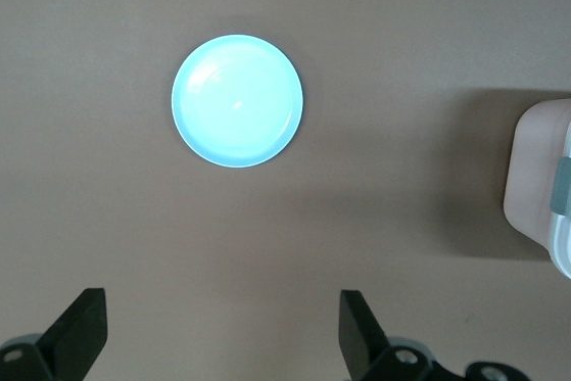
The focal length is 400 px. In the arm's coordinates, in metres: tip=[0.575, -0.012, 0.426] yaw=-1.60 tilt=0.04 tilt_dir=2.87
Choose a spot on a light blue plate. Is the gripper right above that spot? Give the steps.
Light blue plate: at (236, 92)
Spot straight below the gripper: (243, 166)
Gap right in the image ≈ -0.008 m
Gap up in the image ≈ 0.110 m
Image right, in the arm's axes = (cos(yaw), sin(yaw)) = (cos(-1.60), sin(-1.60)) = (-0.029, -1.000)
Image up, in the arm's axes = (-sin(yaw), cos(yaw)) = (1.000, -0.029)
Move = gap right * image right + gap up * image up = -0.008 * (-0.029, -1.000) + 0.110 * (1.000, -0.029) = (0.110, 0.005) m
Target = tip + move = (0.575, -0.012) + (0.110, 0.005) = (0.685, -0.007) m
Distance to move = sqrt(0.110^2 + 0.005^2) = 0.110 m
Lined up (within 0.02 m)? 0.110 >= 0.02, so no
